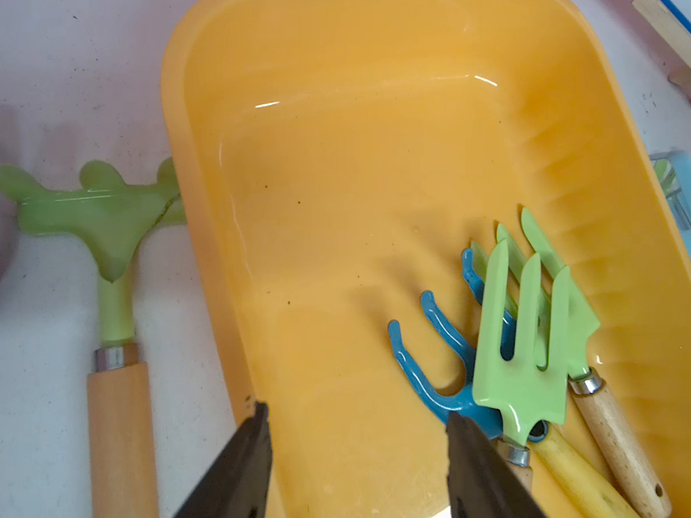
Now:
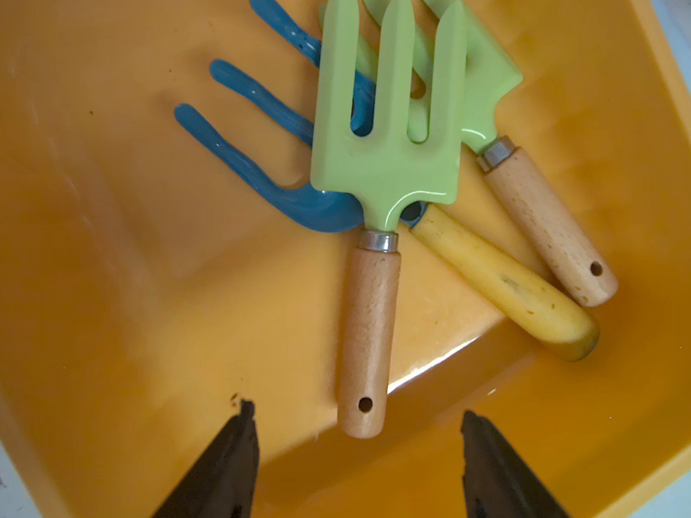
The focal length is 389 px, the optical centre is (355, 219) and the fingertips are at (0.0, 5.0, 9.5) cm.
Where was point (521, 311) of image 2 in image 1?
out of view
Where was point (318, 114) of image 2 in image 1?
[481, 340]
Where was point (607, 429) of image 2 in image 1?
out of view
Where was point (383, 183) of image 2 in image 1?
[520, 403]
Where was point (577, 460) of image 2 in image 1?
out of view
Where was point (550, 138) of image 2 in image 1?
[618, 372]
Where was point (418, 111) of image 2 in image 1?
[540, 344]
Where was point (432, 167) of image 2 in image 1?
[551, 393]
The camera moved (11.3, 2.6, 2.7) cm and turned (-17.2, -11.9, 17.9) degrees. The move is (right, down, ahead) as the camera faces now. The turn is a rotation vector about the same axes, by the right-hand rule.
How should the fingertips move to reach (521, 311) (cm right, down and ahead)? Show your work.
In image 1: out of view, so can't triangulate
Depth by eye ≈ 18.7 cm
Right of the camera ≈ 8.0 cm
Down from the camera ≈ 4.1 cm
From the fingertips = (right, down, depth) − fingertips = (8.0, 4.1, 18.7) − (0.0, 5.0, 9.5) = (8.0, -0.9, 9.2) cm
Between the fingers? no
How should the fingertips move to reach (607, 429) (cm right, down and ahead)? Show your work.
In image 1: out of view, so can't triangulate
Depth by eye ≈ 16.2 cm
Right of the camera ≈ 10.5 cm
Down from the camera ≈ 8.2 cm
From the fingertips = (right, down, depth) − fingertips = (10.5, 8.2, 16.2) − (0.0, 5.0, 9.5) = (10.5, 3.2, 6.7) cm
Between the fingers? no
